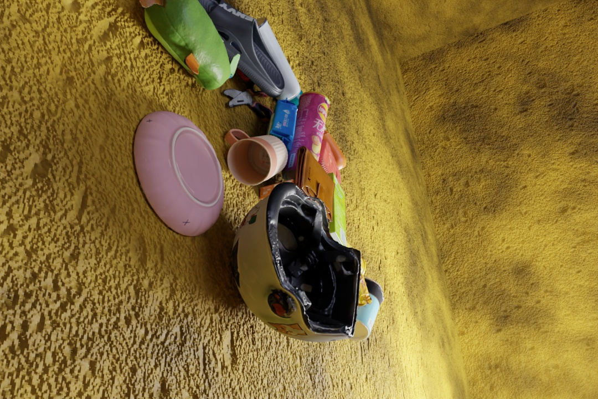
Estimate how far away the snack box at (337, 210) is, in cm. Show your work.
Edges: (334, 175), (336, 240)
Real size across the view ≈ 14.1 cm
Apparent size = √((336 − 334)² + (240 − 175)²) = 65 px
Focal length ≈ 510 px
Depth = focal length × real size ÷ apparent size = 510 × 14.1 ÷ 65 = 110.6 cm
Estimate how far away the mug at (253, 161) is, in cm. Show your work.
Edges: (227, 157), (288, 157)
Real size across the view ≈ 11.2 cm
Apparent size = 288 − 227 = 61 px
Depth = focal length × real size ÷ apparent size = 510 × 11.2 ÷ 61 = 93.6 cm
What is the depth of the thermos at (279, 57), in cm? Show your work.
Edges: (266, 19), (290, 101)
Real size across the view ≈ 19.7 cm
Apparent size = √((290 − 266)² + (101 − 19)²) = 85 px
Depth = focal length × real size ÷ apparent size = 510 × 19.7 ÷ 85 = 118.2 cm
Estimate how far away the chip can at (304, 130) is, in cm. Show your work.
Edges: (313, 92), (294, 178)
Real size across the view ≈ 19.4 cm
Apparent size = √((313 − 294)² + (178 − 92)²) = 88 px
Depth = focal length × real size ÷ apparent size = 510 × 19.4 ÷ 88 = 112.4 cm
